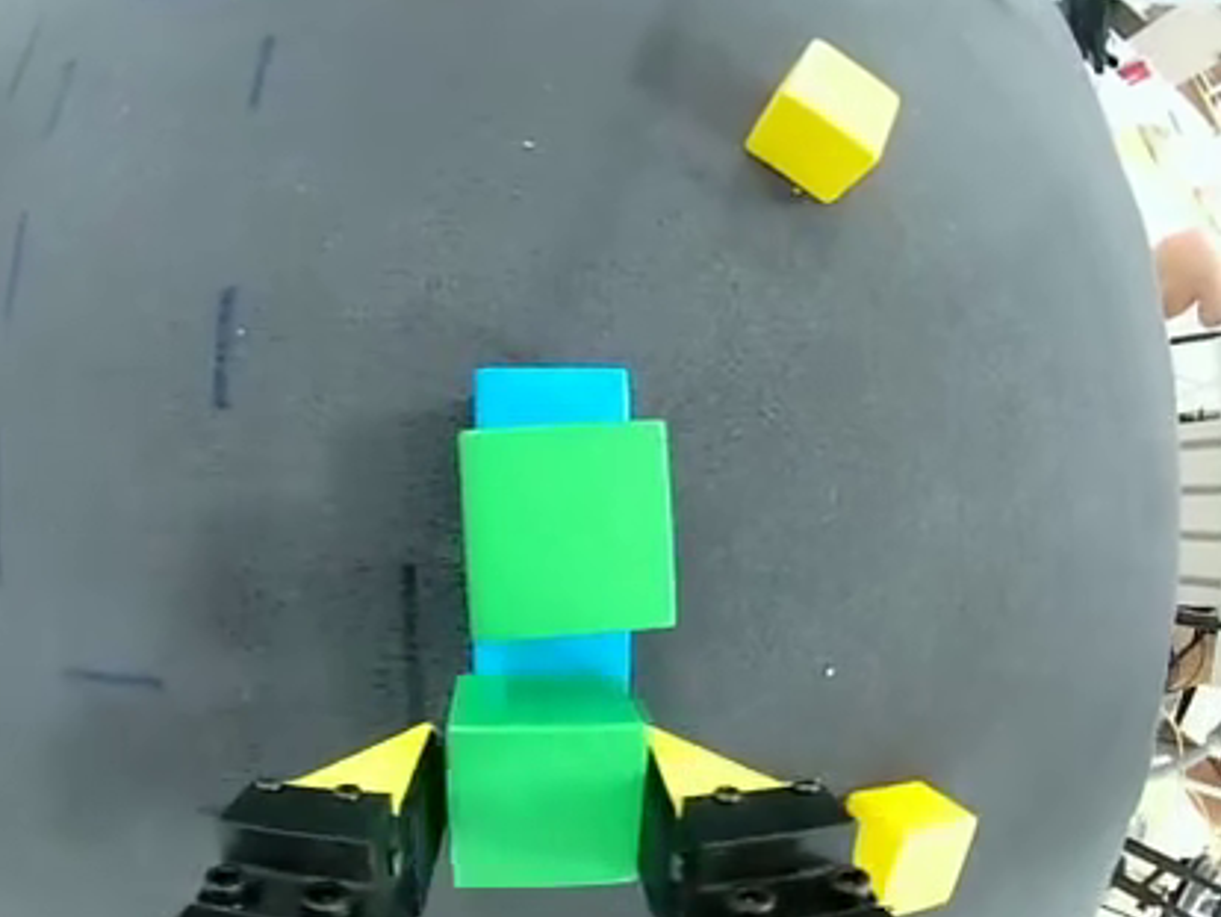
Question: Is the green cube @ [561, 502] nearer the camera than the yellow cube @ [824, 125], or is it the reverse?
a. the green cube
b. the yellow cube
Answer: a. the green cube

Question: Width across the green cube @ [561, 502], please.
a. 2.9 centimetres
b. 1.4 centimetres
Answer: a. 2.9 centimetres

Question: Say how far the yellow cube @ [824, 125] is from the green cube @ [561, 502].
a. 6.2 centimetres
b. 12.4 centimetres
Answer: b. 12.4 centimetres

